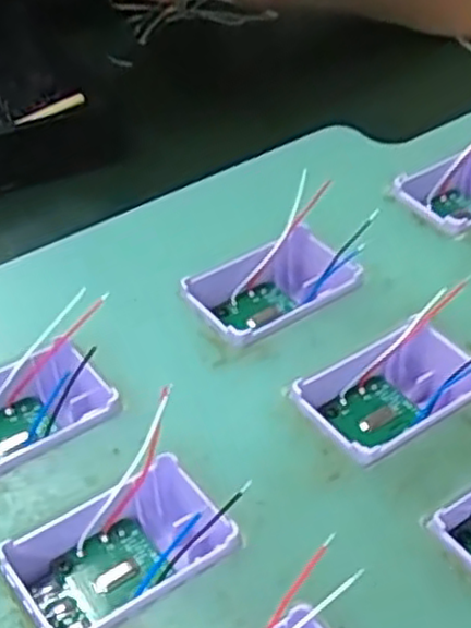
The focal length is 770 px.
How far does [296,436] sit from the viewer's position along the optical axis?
12.5 centimetres

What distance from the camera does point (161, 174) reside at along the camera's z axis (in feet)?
0.793

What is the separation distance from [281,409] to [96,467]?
0.107 feet

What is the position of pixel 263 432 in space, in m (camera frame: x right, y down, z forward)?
(0.005, 0.020, 0.126)

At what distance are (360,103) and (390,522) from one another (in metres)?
0.182

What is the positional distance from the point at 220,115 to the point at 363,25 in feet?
0.223

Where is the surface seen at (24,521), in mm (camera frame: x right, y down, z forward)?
(-31, 31, 109)

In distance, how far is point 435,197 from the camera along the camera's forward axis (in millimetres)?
188

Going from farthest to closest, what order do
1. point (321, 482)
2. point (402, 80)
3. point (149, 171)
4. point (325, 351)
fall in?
point (402, 80), point (149, 171), point (325, 351), point (321, 482)

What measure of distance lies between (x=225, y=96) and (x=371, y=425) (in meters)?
0.157

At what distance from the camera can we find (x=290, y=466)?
12.1 cm

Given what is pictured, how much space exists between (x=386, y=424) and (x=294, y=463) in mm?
25

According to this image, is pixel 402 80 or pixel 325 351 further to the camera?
pixel 402 80

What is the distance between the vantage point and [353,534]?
0.363 ft

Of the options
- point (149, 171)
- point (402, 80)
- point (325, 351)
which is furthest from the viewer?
point (402, 80)

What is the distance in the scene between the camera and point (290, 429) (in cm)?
12.7

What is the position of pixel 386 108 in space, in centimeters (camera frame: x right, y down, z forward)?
(4.6, -6.1, 26.6)

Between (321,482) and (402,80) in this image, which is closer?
(321,482)

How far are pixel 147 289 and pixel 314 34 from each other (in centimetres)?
17.5

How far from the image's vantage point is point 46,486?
11.4 centimetres

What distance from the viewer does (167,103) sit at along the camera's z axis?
0.845 feet

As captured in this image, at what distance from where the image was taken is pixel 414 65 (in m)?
0.285
